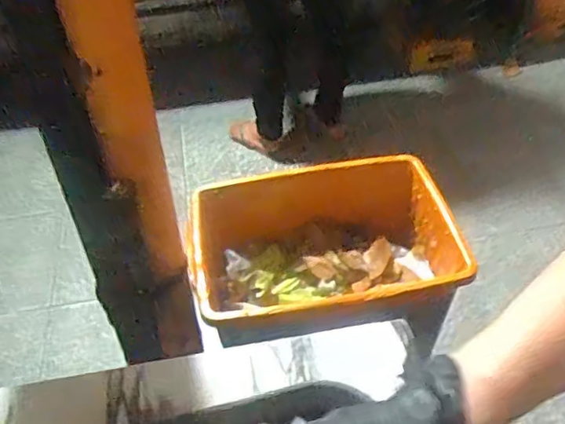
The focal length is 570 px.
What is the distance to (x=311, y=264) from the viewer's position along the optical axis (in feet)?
3.59

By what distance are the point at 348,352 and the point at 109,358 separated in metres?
1.22

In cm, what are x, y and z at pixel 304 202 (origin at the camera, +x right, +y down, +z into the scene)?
(4.2, -1.9, 111.5)

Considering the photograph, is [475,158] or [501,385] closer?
[501,385]

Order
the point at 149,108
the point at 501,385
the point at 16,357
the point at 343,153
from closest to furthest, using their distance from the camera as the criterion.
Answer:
the point at 501,385 < the point at 149,108 < the point at 16,357 < the point at 343,153

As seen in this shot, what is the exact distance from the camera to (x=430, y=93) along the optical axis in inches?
81.96

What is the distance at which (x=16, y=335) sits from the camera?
5.295 feet

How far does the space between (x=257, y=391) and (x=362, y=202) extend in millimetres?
706

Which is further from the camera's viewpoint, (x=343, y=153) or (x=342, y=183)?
(x=343, y=153)

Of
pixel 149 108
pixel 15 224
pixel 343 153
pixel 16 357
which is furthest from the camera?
pixel 343 153

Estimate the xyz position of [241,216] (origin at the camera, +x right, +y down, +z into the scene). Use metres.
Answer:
(-0.079, 0.008, 1.089)

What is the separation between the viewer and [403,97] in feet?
6.88

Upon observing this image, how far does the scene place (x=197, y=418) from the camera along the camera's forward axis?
1.479 ft

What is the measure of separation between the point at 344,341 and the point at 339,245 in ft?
2.15

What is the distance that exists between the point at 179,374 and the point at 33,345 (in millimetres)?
1269

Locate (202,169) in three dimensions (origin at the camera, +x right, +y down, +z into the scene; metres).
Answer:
(-0.301, -0.162, 2.160)

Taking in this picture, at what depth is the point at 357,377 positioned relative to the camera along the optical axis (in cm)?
49.4

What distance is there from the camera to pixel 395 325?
52.6 centimetres

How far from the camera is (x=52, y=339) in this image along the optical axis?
1.58 meters

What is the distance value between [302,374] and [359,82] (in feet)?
5.23

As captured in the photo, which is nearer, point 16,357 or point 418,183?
point 418,183

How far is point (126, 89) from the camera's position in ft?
2.38

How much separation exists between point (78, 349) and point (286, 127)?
1.05m
